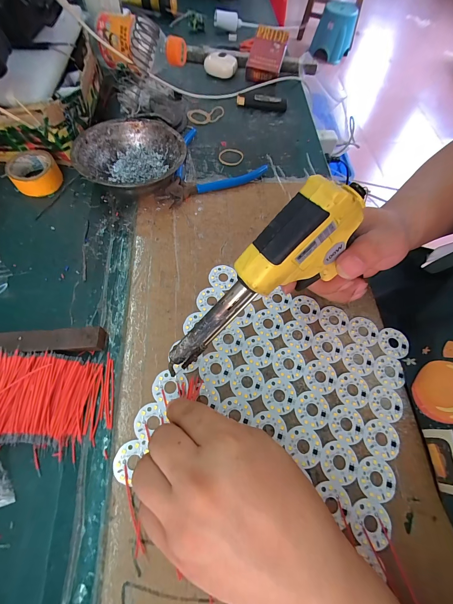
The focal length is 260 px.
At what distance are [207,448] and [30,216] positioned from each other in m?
0.33

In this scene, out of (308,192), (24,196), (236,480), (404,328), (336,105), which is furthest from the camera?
(336,105)

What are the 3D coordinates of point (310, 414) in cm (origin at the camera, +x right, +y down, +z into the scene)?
(7.4, 9.9, 23.1)

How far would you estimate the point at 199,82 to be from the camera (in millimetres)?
453

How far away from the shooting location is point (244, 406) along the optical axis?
0.23 metres

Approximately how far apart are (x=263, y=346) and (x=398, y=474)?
0.490 feet

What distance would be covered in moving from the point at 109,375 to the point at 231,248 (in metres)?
0.18

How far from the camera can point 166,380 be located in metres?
0.23

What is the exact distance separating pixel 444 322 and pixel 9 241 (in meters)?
0.46

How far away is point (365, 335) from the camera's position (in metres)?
0.27

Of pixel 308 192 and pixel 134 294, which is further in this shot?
pixel 134 294

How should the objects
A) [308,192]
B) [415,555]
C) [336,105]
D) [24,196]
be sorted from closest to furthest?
1. [308,192]
2. [415,555]
3. [24,196]
4. [336,105]

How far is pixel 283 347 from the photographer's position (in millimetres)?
256

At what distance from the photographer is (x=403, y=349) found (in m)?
0.26

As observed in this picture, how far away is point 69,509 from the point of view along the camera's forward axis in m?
0.20

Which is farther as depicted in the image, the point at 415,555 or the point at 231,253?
the point at 231,253

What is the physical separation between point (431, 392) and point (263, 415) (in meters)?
0.14

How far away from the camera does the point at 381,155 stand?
2268mm

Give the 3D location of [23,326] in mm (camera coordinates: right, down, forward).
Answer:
(-197, 24, 256)

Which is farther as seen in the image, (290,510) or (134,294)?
(134,294)

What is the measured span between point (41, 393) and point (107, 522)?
0.11 metres

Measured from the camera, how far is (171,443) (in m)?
0.16

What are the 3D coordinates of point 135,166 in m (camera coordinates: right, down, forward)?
(-0.116, -0.174, 0.337)
